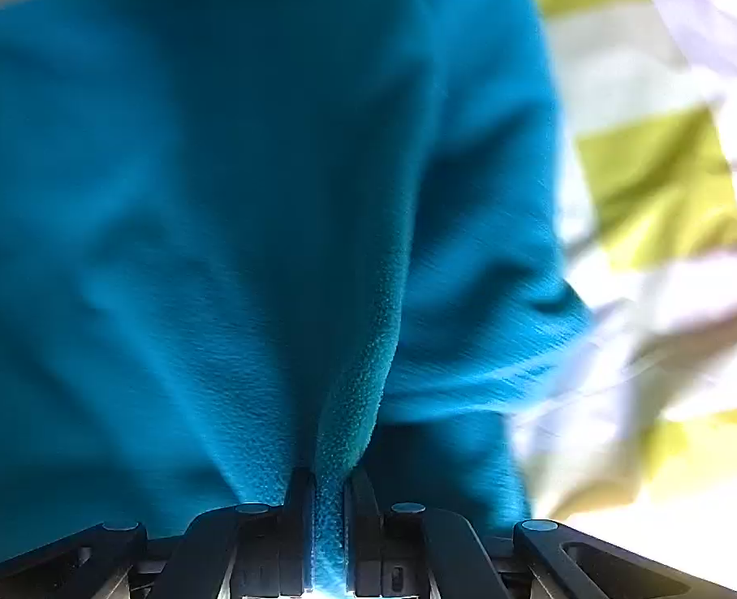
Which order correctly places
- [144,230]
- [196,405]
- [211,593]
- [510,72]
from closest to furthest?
[211,593], [196,405], [144,230], [510,72]

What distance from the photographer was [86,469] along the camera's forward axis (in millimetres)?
170

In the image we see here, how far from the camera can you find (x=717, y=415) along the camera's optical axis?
0.169 metres

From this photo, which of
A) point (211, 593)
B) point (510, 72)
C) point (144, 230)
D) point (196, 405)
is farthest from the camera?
point (510, 72)

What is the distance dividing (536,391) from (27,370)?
0.172 meters

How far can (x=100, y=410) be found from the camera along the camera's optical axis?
0.566ft

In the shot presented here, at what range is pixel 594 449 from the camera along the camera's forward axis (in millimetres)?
181

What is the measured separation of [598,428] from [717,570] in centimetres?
6.2

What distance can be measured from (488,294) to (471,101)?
7.1cm

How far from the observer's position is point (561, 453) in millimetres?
184

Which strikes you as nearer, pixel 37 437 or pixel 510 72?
pixel 37 437

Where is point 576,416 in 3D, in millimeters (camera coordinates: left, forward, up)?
(-68, 187, -37)

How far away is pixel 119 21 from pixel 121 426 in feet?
0.480

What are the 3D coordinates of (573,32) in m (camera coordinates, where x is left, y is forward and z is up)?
(-0.085, 0.224, 0.111)

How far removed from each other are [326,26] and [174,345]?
0.113m

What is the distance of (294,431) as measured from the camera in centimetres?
15.4

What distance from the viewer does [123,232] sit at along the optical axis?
0.185 meters

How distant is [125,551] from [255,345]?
0.312 feet

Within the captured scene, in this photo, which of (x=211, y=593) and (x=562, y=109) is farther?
(x=562, y=109)

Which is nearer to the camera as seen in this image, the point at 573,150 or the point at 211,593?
the point at 211,593

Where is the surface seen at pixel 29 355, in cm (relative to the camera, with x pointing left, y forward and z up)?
(11.6, 18.5, -1.8)

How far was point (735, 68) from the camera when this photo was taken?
19.5 centimetres

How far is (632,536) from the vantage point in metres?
0.164
